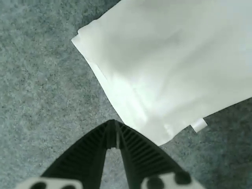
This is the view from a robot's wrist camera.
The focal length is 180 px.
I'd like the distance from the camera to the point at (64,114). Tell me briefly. 0.192 m from the camera.
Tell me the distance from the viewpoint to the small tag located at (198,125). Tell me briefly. 0.194 m.
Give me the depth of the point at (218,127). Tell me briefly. Somewhere near 0.194 m.
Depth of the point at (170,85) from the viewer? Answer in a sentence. It's roughly 0.179 m from the lens.
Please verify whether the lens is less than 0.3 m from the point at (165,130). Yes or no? yes
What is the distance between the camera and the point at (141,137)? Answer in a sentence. The point at (141,137) sits about 0.109 m away.
